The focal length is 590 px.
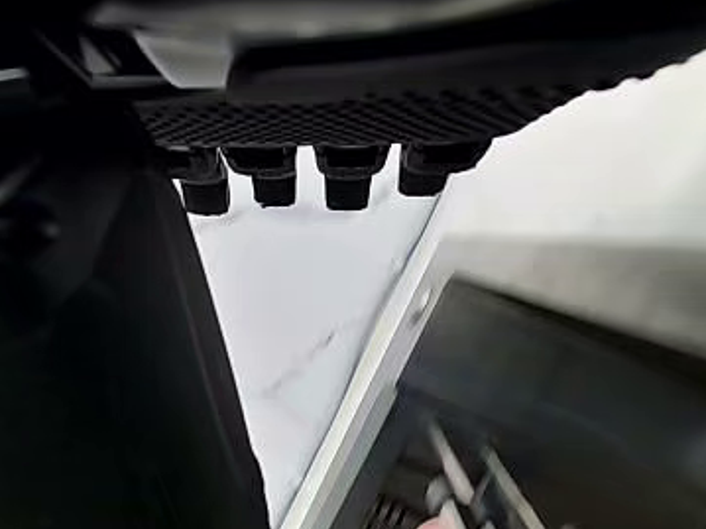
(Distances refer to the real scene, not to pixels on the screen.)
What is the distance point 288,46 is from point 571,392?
0.927 feet

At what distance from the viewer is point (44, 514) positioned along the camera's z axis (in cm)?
4.8

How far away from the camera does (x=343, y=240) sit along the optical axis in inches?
18.90

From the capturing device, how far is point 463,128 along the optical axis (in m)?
0.08

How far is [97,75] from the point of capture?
0.178 ft

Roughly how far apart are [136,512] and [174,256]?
2.5cm

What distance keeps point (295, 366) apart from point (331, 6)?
0.45 metres

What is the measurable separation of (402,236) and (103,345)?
43.8cm

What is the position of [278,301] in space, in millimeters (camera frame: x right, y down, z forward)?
(-61, 31, 481)

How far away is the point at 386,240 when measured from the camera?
48.1cm

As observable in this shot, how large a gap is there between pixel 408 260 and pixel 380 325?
0.180ft

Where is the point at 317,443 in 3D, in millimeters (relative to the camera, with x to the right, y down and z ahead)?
(-30, 149, 484)

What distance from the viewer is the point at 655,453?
0.981 feet

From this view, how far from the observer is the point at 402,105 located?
0.07 m

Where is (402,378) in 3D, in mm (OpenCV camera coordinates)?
(25, 61, 315)

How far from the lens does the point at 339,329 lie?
0.48 metres

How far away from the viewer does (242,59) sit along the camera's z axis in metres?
0.05

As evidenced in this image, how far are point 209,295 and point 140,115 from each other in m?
0.02
